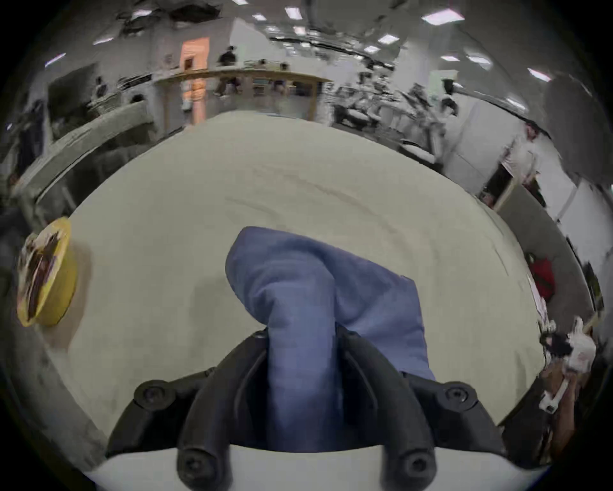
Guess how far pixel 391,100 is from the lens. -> 287.0 centimeters.
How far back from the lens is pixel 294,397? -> Roughly 6.1 centimeters.
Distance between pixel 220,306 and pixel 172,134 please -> Just about 253.2 centimeters.
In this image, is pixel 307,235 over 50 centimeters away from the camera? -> no
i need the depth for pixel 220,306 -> Approximately 16.4 centimeters.
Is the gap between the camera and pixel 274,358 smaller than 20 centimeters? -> yes
